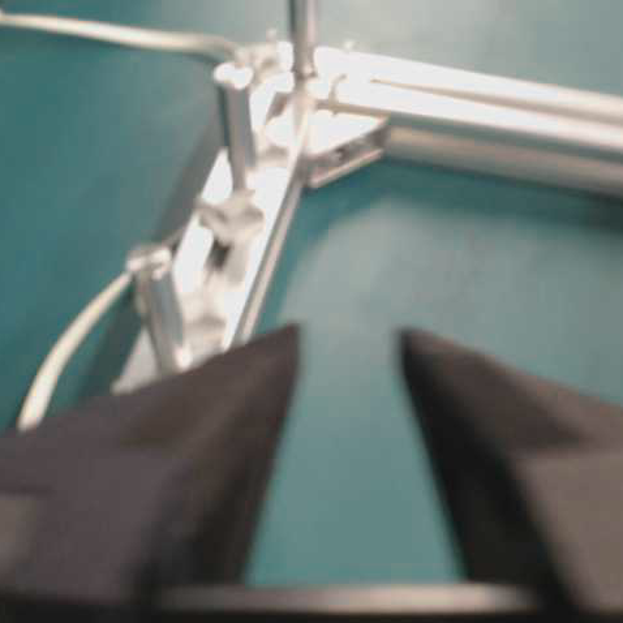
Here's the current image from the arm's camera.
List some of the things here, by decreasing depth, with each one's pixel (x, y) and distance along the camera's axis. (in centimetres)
metal rod: [300, 110]; 35.0 cm
metal rod: [305, 29]; 33.8 cm
white cable: [37, 402]; 29.0 cm
metal rod: [233, 82]; 27.7 cm
metal rod: [150, 266]; 23.1 cm

